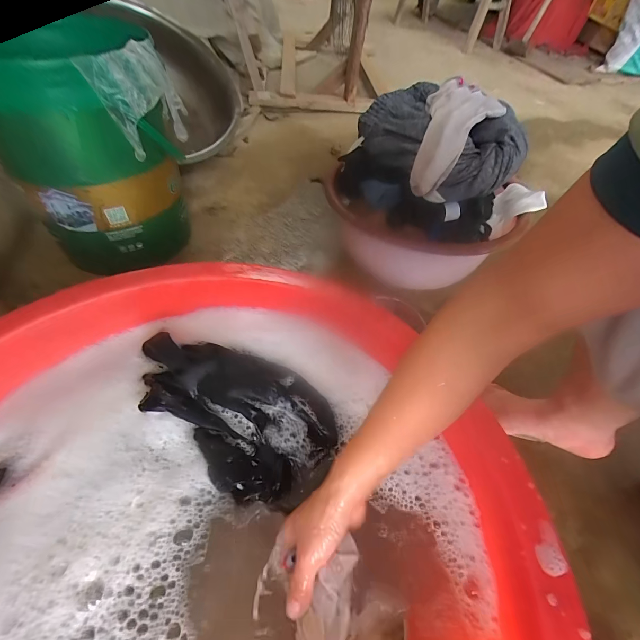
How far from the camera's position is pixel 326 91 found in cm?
130.9

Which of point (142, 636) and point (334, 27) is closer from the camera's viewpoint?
point (142, 636)

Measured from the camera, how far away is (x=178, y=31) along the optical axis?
0.852 meters

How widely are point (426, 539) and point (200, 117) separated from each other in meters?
1.128

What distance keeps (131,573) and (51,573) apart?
73 mm

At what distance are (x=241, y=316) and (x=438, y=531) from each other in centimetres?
36.8

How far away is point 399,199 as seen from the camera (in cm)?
56.7

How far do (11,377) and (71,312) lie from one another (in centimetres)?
10.3

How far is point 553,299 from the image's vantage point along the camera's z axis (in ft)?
0.692

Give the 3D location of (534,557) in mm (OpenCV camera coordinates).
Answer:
(190, 210, 292)

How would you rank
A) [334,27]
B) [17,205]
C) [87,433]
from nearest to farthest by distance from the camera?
[87,433] < [17,205] < [334,27]

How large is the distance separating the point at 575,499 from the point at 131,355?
0.666 m

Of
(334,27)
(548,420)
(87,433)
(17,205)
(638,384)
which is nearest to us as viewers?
(638,384)

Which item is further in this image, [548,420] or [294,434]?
[548,420]

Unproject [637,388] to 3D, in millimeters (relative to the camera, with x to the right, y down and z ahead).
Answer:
(254, 55, 263)

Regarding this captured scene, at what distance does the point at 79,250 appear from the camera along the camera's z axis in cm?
63.4

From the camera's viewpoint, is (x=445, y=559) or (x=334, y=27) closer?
(x=445, y=559)

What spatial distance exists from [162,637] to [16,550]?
0.167 metres

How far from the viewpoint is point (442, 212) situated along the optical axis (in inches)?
22.64

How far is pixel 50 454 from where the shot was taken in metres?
0.376

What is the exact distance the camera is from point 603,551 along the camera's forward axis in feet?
1.442

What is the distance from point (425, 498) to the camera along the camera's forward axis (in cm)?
36.4

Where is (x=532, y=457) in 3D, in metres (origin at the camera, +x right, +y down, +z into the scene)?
(0.330, 0.213, 0.512)
